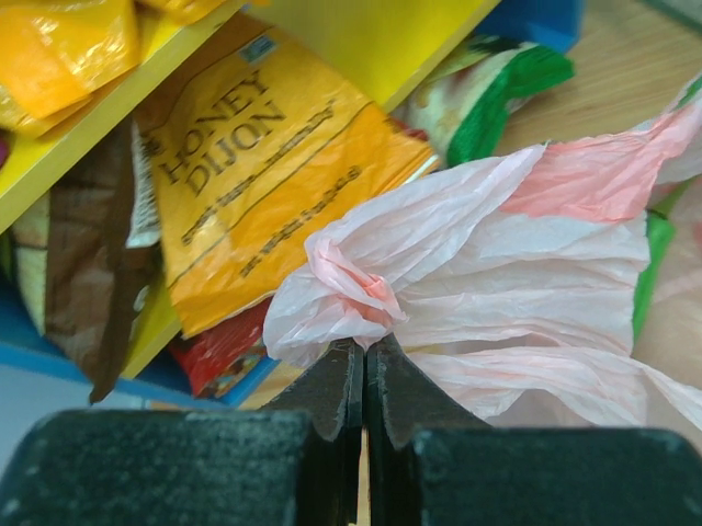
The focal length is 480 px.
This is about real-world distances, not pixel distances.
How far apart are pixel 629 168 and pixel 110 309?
0.876 feet

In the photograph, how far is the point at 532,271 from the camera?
0.481 feet

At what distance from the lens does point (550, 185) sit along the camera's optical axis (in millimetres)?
141

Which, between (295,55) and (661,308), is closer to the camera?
(295,55)

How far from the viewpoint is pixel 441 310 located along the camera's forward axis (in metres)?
0.144

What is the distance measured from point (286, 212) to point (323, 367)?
7.43 inches

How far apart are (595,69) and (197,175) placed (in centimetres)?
39.5

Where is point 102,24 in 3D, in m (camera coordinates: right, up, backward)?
(-0.104, 0.100, -0.202)

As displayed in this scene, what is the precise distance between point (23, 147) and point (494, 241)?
0.679 feet

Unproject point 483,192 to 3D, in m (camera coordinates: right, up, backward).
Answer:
(0.036, 0.019, -0.128)

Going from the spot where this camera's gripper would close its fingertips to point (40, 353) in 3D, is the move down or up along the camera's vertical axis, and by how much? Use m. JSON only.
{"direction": "down", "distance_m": 0.031}

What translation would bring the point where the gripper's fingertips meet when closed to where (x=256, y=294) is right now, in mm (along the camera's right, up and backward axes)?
(-57, 2, -116)

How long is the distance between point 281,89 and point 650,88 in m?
0.350

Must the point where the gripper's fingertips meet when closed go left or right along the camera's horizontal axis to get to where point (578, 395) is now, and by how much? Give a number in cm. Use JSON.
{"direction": "right", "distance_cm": 6.9}

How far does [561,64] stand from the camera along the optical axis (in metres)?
0.404

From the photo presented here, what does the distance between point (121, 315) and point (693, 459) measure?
0.301m

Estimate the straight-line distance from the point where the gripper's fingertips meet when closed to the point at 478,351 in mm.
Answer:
37

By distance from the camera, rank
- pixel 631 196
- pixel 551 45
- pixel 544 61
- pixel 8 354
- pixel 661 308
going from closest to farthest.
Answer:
1. pixel 631 196
2. pixel 8 354
3. pixel 661 308
4. pixel 544 61
5. pixel 551 45

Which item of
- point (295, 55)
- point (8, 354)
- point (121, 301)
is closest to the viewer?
point (8, 354)

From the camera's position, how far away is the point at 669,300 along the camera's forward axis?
13.45 inches

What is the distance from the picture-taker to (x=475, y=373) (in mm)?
140

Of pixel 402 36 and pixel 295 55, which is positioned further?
pixel 402 36

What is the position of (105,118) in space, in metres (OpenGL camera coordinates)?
(-0.110, 0.065, -0.216)

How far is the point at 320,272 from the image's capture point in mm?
113

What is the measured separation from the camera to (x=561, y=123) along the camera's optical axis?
443mm

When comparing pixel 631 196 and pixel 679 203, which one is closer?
pixel 631 196

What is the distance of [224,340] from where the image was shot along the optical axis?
357 millimetres
